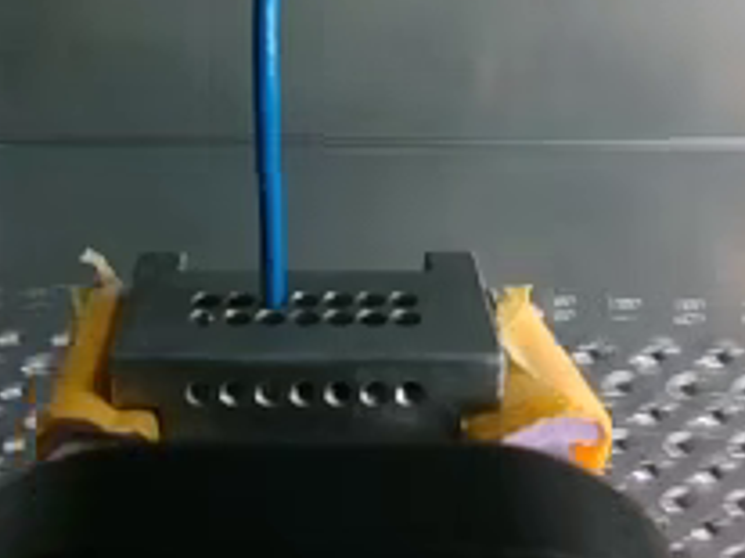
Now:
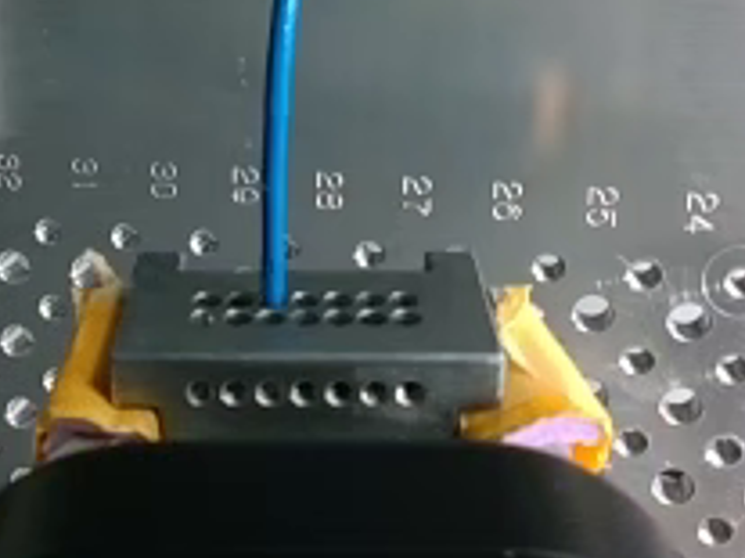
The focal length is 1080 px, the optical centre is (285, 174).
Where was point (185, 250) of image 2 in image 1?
hidden
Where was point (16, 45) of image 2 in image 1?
out of view
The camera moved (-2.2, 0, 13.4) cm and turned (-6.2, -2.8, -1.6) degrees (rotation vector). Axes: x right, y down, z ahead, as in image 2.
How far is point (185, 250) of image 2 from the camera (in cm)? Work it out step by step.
In image 1: hidden, so can't triangulate
Depth ≈ 25.9 cm
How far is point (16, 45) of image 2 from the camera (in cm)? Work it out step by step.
In image 1: out of view, so can't triangulate
Depth ≈ 25.5 cm
